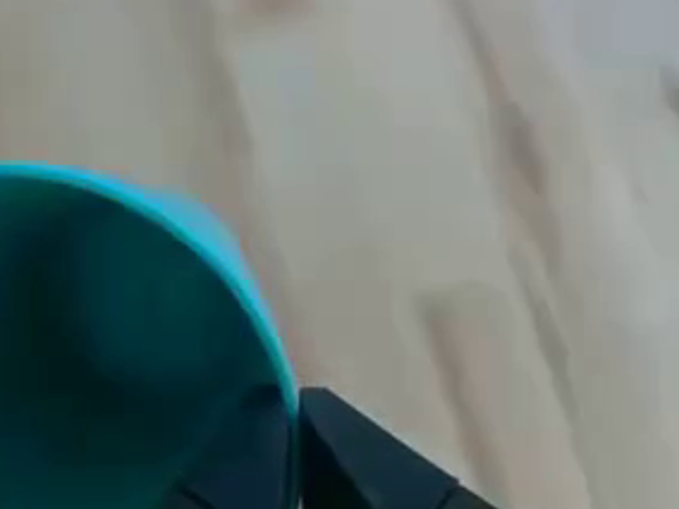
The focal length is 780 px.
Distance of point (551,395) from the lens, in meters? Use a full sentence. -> The range from the camera to point (551,395) is 0.334 meters.
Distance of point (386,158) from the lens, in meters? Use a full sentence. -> The range from the camera to point (386,158) is 0.336 meters.
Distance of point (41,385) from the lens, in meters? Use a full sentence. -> The range from the camera to point (41,385) is 0.157 meters.
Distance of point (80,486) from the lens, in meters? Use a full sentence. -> The range from the camera to point (80,486) is 0.146 meters.
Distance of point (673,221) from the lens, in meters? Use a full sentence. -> The range from the camera to point (673,221) is 0.342 meters.
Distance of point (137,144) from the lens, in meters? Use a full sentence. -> The range from the camera to point (137,144) is 0.327 meters.
